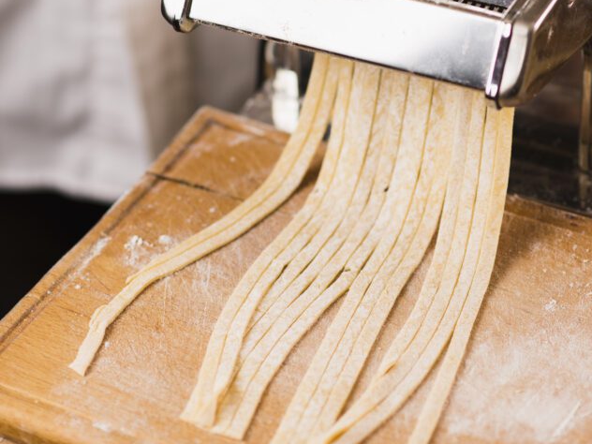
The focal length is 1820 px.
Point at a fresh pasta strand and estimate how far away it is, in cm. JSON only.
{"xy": [236, 216], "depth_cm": 75.4}
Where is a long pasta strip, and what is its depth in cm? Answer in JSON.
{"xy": [464, 320], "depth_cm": 70.3}
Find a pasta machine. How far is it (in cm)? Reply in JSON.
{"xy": [461, 4], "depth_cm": 69.2}
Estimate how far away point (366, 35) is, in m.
0.690
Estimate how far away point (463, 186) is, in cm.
74.7
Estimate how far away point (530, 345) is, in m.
0.698
